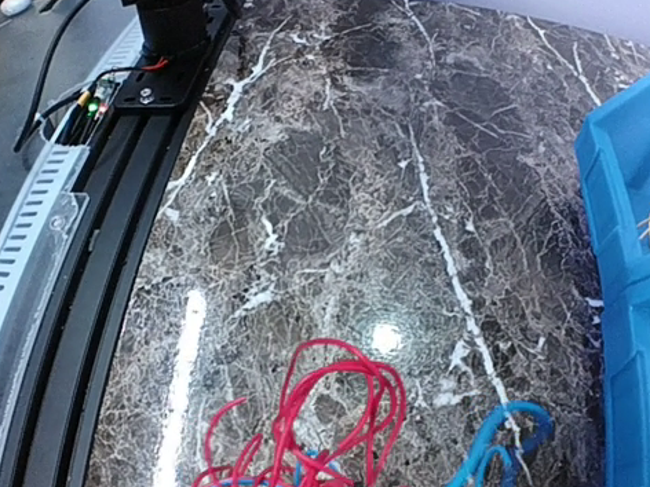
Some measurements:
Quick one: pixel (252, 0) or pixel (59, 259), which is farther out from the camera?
pixel (252, 0)
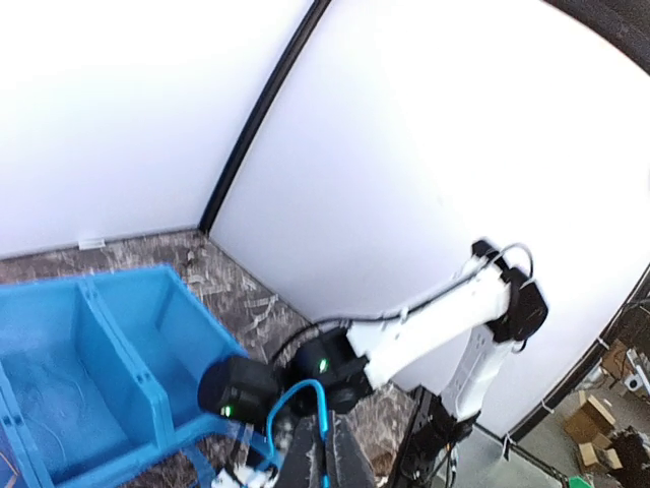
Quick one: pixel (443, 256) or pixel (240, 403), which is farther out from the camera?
pixel (443, 256)
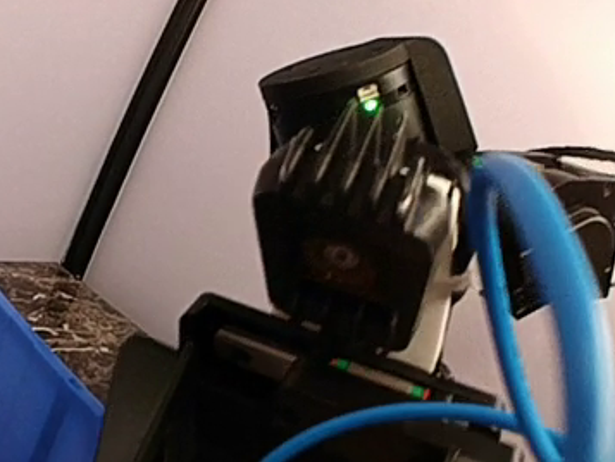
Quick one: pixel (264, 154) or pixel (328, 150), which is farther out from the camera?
pixel (264, 154)
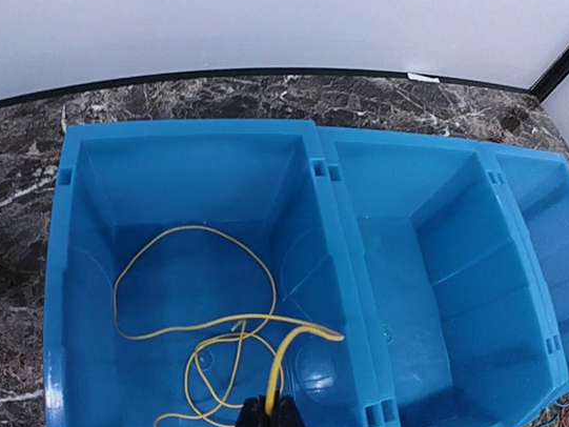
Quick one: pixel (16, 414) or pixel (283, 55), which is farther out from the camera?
pixel (283, 55)
